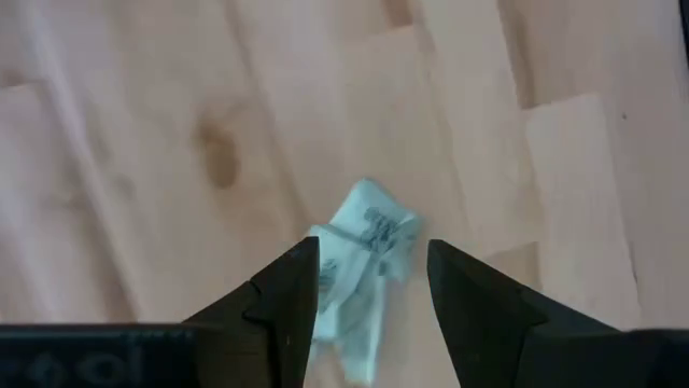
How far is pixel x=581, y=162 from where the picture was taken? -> 19.4 centimeters
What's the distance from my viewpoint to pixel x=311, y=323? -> 9.0 centimeters
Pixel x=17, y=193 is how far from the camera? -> 17.3 centimeters
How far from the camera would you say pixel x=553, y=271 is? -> 20.1 centimeters
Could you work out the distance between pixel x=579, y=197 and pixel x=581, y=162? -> 2.0 centimeters
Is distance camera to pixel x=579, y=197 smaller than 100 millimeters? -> no
